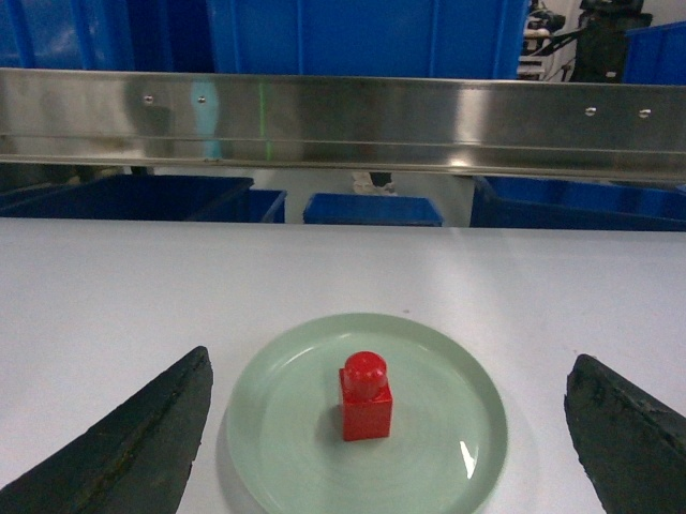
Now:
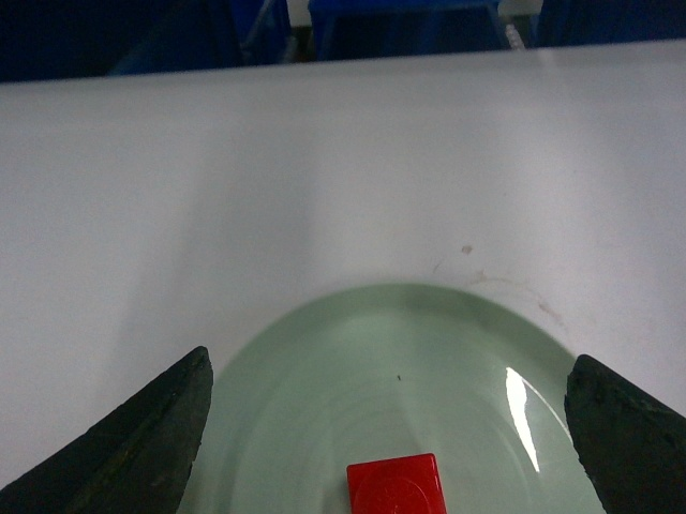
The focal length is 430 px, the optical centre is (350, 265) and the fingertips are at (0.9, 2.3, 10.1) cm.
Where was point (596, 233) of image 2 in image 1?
[479, 307]
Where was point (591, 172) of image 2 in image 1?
[477, 281]
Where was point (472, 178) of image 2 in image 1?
[410, 280]
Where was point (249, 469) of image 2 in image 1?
[274, 407]
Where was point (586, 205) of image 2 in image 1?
[474, 295]
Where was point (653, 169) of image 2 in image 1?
[511, 282]
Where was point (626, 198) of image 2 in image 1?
[496, 294]
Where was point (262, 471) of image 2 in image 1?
[281, 408]
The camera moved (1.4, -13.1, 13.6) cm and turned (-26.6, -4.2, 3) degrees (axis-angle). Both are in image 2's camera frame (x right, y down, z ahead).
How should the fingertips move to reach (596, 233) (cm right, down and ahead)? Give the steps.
Match in image 1: (479, 307)
Lens distortion: small
With the camera's turn undone = (479, 307) rotated by (26.6, 4.2, -3) degrees = (522, 89)
Disparity in y = 89 - 233 = -144 px
Pixels from centre = 89 - 265 = -176 px
Depth = (focal length * move down - pixels from centre * move ahead) / disparity = (430 * (-13.1) - (-176) * 13.6) / (-144) = (-5633 - (-2393.6)) / (-144) = -3239.4 / (-144) = 22.5 cm
Right of the camera = (x - centre x) * depth / focal length = (596 - 350) * 22.5 / 430 = 12.9 cm
Down from the camera = (y - centre y) * depth / focal length = (233 - 265) * 22.5 / 430 = -1.7 cm
From the fingertips = (right, down, depth) - fingertips = (12.9, -1.7, 22.5) - (0.9, 2.3, 10.1) = (12.0, -4.0, 12.4) cm
Between the fingers? no
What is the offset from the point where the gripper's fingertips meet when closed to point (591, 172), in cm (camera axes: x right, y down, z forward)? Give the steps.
Match in image 1: (477, 281)
Lens distortion: small
With the camera's turn undone = (477, 281) rotated by (26.6, 4.2, -3) degrees = (523, 58)
Disparity in y = 58 - 172 = -114 px
Pixels from centre = 58 - 265 = -207 px
Depth = (focal length * move down - pixels from centre * move ahead) / disparity = (430 * (-13.1) - (-207) * 13.6) / (-114) = (-5633 - (-2815.2)) / (-114) = -2817.8 / (-114) = 24.7 cm
Right of the camera = (x - centre x) * depth / focal length = (591 - 350) * 24.7 / 430 = 13.8 cm
Down from the camera = (y - centre y) * depth / focal length = (172 - 265) * 24.7 / 430 = -5.3 cm
From the fingertips = (right, down, depth) - fingertips = (13.8, -5.3, 24.7) - (0.9, 2.3, 10.1) = (12.9, -7.6, 14.6) cm
Between the fingers? no
